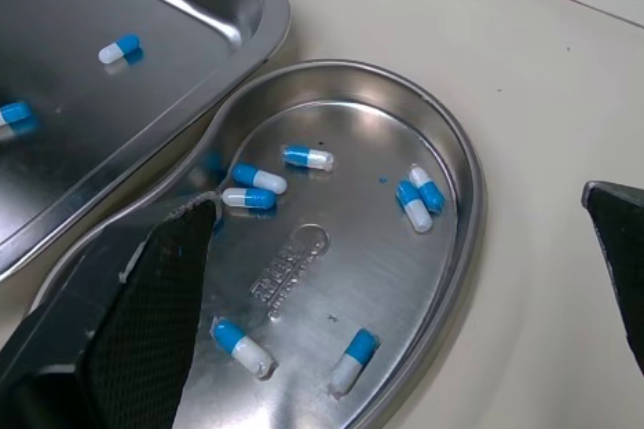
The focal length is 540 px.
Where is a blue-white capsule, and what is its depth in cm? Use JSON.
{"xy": [365, 344], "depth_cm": 17.2}
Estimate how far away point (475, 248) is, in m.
0.192
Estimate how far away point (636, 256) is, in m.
0.084
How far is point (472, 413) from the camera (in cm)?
16.2
